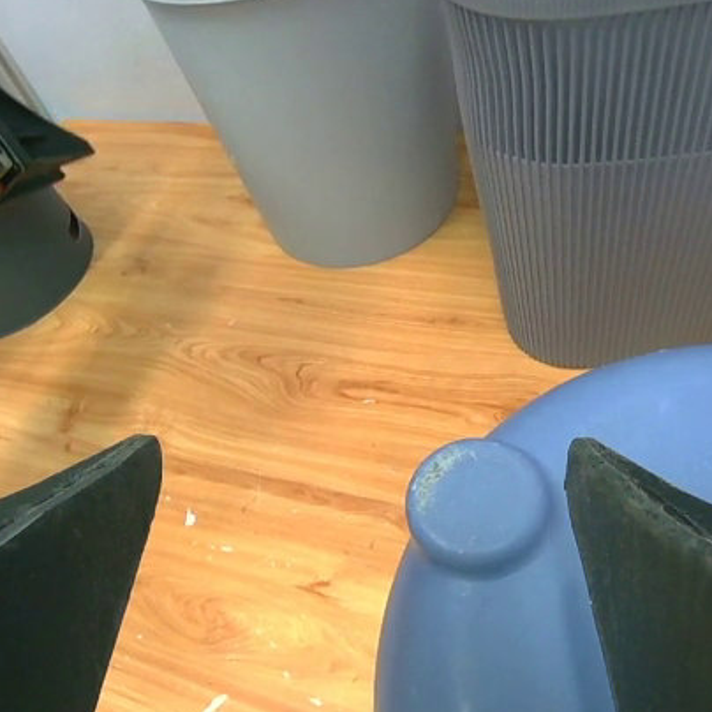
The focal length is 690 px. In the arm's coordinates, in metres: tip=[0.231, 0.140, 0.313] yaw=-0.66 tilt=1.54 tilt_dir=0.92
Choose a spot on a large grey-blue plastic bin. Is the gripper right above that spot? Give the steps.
Large grey-blue plastic bin: pixel (667, 97)
Going straight down, the gripper lands at: (399, 545)
Offset right in the image: about 0.126 m
Offset up in the image: about 0.218 m
Image right, in the arm's axes = (cos(yaw), sin(yaw)) = (cos(-0.66), sin(-0.66)) = (0.790, -0.613)
Image up, in the arm's axes = (-sin(yaw), cos(yaw)) = (0.613, 0.790)
Move = offset right * image right + offset up * image up = 0.126 * (0.790, -0.613) + 0.218 * (0.613, 0.790) = (0.233, 0.095) m
Target = tip + move = (0.231, 0.140) + (0.233, 0.095) = (0.464, 0.235) m
Length of the move = sqrt(0.233^2 + 0.095^2) = 0.252 m
Lined up (within 0.02 m)? 0.252 >= 0.02, so no
